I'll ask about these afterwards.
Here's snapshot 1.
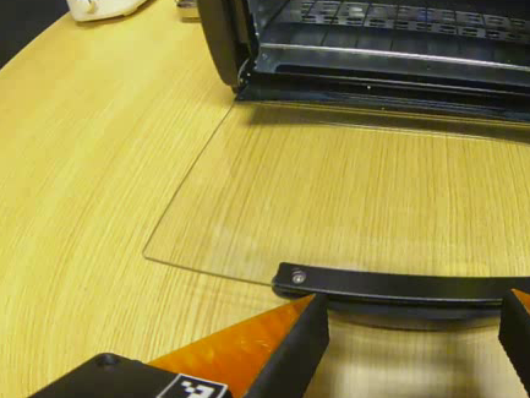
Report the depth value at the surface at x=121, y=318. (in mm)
209
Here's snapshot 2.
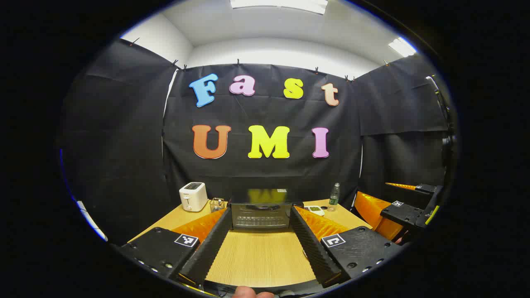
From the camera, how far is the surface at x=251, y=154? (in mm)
963
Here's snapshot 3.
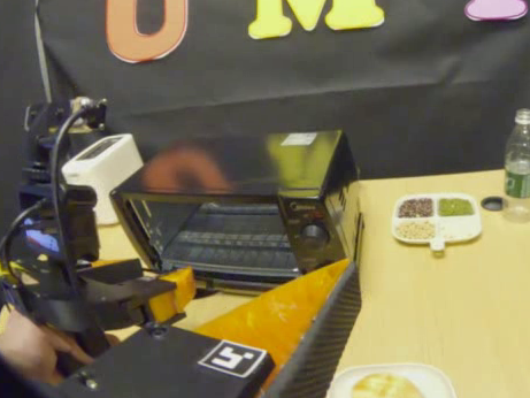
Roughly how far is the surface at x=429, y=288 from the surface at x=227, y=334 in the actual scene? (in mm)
435
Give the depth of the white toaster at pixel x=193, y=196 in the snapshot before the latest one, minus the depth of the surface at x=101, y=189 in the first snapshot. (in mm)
335
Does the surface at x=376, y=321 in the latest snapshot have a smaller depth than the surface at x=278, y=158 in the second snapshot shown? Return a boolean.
True
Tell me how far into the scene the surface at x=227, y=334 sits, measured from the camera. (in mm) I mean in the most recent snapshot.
112
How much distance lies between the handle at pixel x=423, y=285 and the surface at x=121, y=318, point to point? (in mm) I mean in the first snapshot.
167
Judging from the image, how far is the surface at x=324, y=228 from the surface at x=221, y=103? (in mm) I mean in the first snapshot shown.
149
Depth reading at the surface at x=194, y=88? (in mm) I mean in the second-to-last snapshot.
889
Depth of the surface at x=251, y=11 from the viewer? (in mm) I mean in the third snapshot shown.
845
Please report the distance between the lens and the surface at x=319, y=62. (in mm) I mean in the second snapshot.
985
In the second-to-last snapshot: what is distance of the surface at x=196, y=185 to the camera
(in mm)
730
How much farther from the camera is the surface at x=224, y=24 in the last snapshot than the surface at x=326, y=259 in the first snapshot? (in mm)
665
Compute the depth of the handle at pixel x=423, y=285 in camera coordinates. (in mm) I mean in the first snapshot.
165
